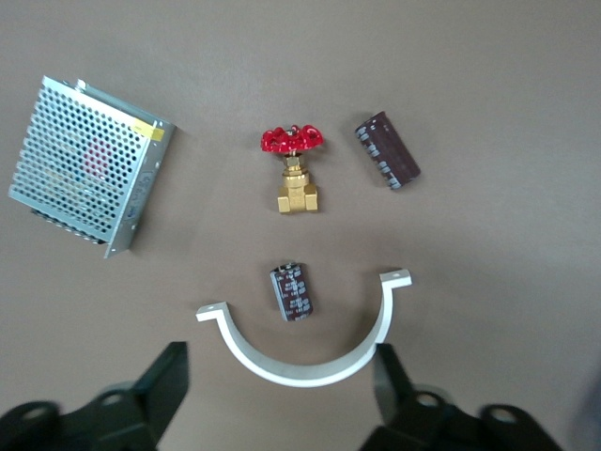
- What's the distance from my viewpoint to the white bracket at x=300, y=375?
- Approx. 0.351 m
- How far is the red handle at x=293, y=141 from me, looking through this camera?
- Approx. 0.286 m
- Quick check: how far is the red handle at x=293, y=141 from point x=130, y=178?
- Approx. 0.142 m
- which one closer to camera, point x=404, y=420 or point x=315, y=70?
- Point x=404, y=420
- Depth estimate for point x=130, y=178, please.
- Approx. 0.306 m
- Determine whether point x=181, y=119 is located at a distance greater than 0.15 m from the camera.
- Yep
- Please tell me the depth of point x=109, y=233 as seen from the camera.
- Approx. 0.318 m
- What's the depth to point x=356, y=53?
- Approx. 0.313 m
